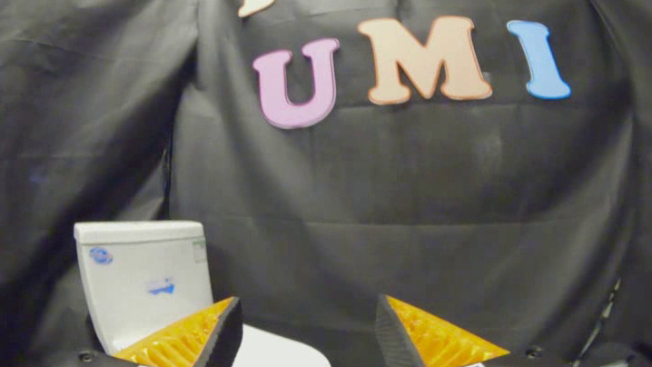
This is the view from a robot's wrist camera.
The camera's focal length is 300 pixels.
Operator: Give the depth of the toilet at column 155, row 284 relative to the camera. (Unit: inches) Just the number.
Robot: 24.1
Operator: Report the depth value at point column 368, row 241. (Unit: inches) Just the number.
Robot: 30.2
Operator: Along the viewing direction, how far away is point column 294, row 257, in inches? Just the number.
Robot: 32.6
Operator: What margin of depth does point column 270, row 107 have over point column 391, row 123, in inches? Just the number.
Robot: 5.1
